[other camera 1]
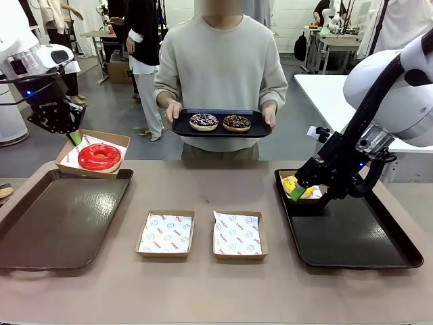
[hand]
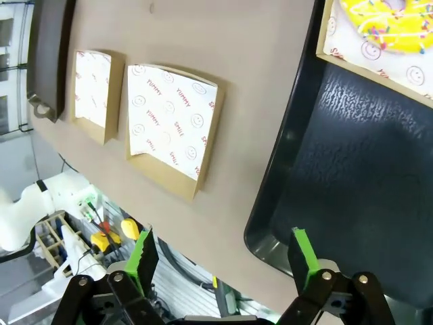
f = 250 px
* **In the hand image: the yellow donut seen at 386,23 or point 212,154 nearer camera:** The yellow donut seen at 386,23
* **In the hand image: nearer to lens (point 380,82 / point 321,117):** Point 380,82
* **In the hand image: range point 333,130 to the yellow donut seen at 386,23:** 10.9 cm
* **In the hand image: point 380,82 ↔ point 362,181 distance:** 9.5 cm
